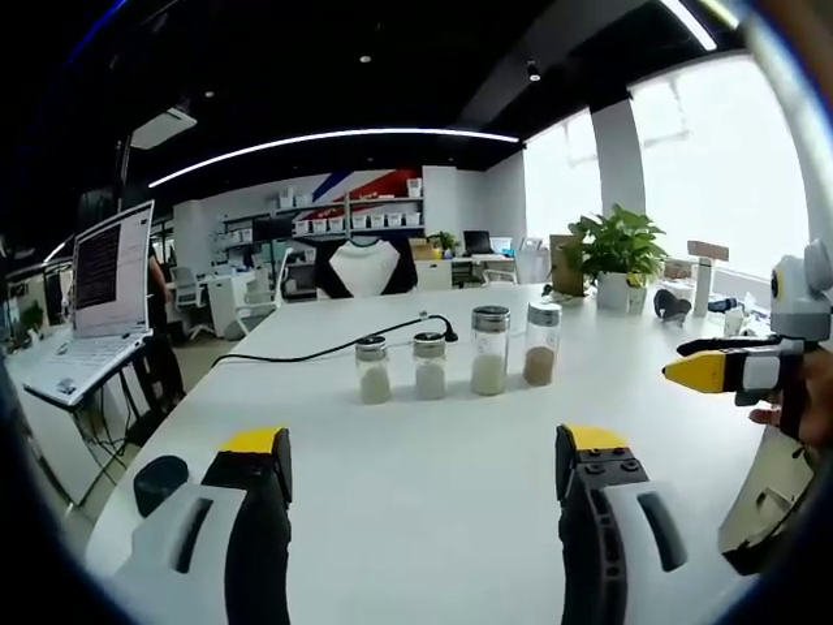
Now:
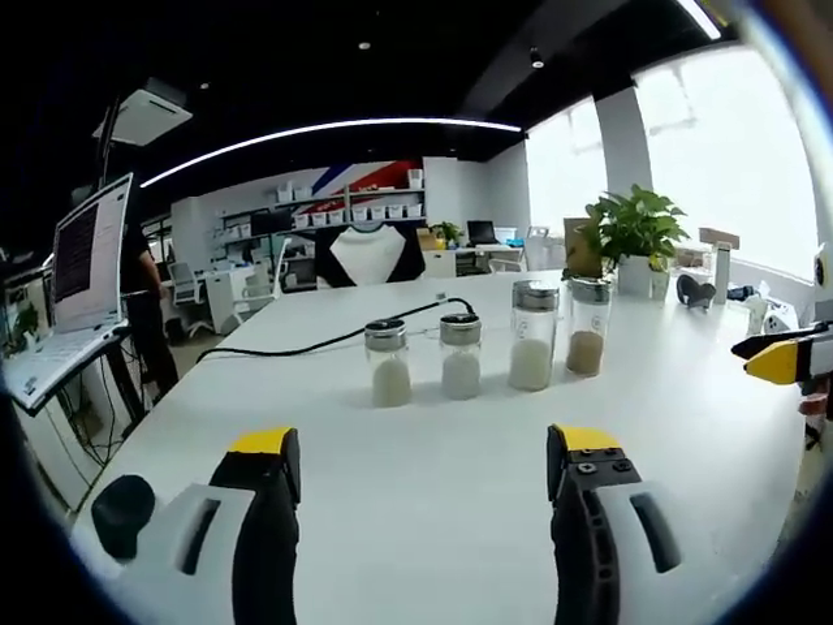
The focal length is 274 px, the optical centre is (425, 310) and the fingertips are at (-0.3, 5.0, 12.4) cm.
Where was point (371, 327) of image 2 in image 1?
[360, 342]
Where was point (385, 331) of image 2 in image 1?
[371, 345]
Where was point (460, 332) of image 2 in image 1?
[426, 348]
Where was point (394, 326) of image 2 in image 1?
[378, 341]
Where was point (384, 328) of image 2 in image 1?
[370, 343]
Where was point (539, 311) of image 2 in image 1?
[493, 333]
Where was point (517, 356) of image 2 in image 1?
[476, 367]
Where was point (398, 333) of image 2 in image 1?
[381, 348]
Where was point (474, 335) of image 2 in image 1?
[438, 351]
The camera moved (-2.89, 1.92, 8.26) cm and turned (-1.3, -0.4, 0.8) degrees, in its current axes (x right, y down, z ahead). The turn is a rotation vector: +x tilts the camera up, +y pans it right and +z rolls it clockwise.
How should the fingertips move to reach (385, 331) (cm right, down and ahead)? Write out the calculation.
In image 1: (371, 345)
Lens distortion: too large to triangulate
Estimated depth ≈ 27.1 cm
Right of the camera = (x − centre x) × depth ÷ focal length = (385 − 425) × 27.1 ÷ 274 = -4.0 cm
Down from the camera = (y − centre y) × depth ÷ focal length = (331 − 310) × 27.1 ÷ 274 = 2.1 cm
Offset = (right, down, depth) − fingertips = (-4.0, 2.1, 27.1) − (-0.3, 5.0, 12.4) = (-3.7, -2.9, 14.7) cm
Between the fingers? no
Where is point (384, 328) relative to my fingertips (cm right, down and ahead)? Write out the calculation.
In image 1: (370, 343)
Lens distortion: too large to triangulate
Estimated depth ≈ 27.4 cm
Right of the camera = (x − centre x) × depth ÷ focal length = (384 − 425) × 27.4 ÷ 274 = -4.1 cm
Down from the camera = (y − centre y) × depth ÷ focal length = (328 − 310) × 27.4 ÷ 274 = 1.8 cm
Offset = (right, down, depth) − fingertips = (-4.1, 1.8, 27.4) − (-0.3, 5.0, 12.4) = (-3.8, -3.2, 15.0) cm
Between the fingers? no
